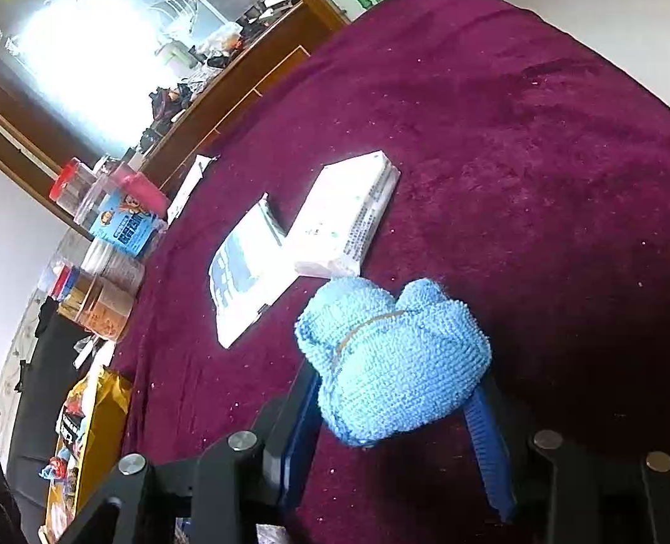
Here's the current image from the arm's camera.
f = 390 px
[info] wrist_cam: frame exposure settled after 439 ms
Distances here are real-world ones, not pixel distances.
How far do you reckon the spot at (145, 316) is from the spot at (277, 327)? Roughly is fine. Say it as you would aloud.
Thirty-three centimetres
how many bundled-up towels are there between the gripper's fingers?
there's just one.
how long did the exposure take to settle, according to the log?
439 ms
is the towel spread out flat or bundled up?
bundled up with a band around it
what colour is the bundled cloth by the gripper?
it's light blue.
Estimate depth: the spot at (277, 327). Roughly is fine. Say it as you would aloud.
Twenty-four centimetres
